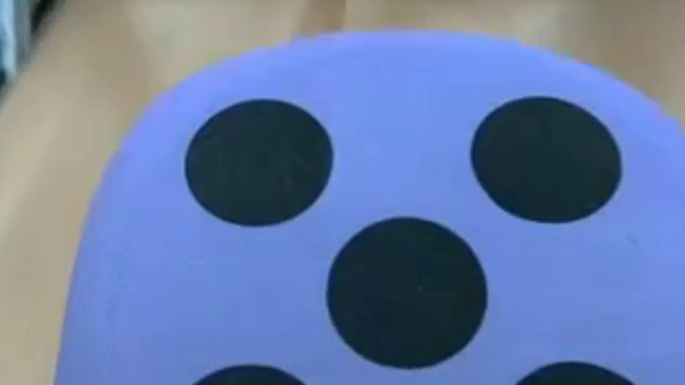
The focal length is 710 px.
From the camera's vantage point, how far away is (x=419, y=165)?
80 millimetres

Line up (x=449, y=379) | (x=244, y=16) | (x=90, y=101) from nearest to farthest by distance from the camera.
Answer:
(x=449, y=379), (x=90, y=101), (x=244, y=16)

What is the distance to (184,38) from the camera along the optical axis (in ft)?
1.373

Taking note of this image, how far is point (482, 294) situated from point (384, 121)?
0.076 feet

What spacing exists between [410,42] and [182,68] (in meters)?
0.330

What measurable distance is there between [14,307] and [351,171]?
10.54 inches

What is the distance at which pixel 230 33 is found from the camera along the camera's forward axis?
0.418 meters

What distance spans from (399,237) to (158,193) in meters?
0.027

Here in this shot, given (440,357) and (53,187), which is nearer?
(440,357)

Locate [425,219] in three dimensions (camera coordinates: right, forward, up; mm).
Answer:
(9, 77, -3)

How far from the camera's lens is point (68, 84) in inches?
15.72

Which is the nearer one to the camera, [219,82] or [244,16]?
[219,82]

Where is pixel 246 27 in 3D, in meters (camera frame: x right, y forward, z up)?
(-0.056, 0.422, 0.095)

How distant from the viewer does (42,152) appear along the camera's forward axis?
1.193 ft

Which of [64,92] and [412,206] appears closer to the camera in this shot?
[412,206]

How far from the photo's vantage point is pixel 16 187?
1.145ft

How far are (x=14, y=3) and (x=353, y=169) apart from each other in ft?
1.321

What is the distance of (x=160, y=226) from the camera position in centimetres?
7.7

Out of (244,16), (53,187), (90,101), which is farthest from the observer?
(244,16)

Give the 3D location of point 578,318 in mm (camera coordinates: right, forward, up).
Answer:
(24, 72, -13)

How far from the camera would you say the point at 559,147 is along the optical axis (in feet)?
0.267

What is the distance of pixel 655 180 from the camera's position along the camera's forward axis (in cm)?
8.0

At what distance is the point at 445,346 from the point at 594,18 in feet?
1.214
